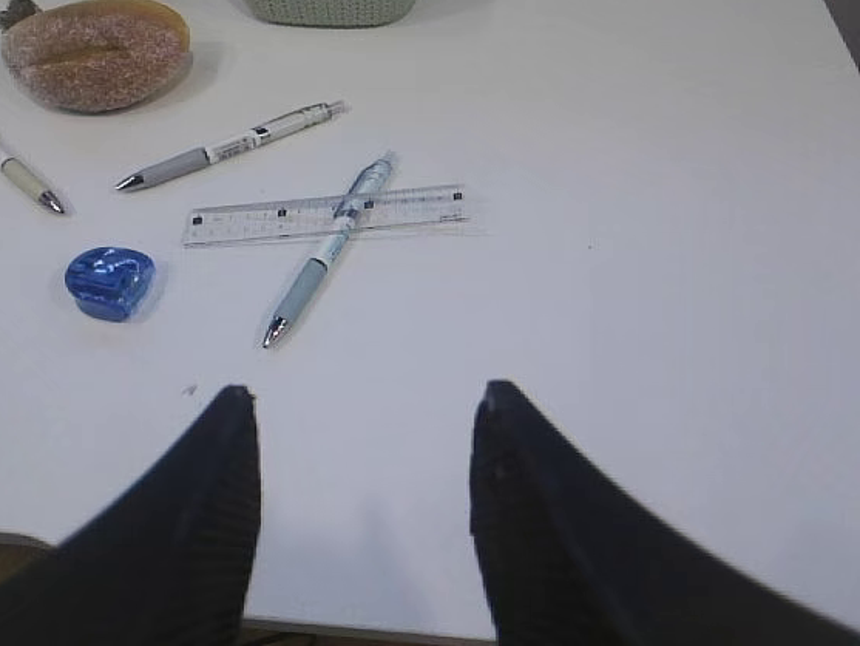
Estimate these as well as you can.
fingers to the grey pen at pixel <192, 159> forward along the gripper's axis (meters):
0.337
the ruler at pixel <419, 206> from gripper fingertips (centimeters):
31.5
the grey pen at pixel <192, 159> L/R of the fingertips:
left
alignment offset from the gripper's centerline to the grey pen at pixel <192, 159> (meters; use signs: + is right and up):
(-0.095, -0.068)
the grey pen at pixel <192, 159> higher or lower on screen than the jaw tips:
higher
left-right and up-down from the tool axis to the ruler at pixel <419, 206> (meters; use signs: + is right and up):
(0.038, -0.084)
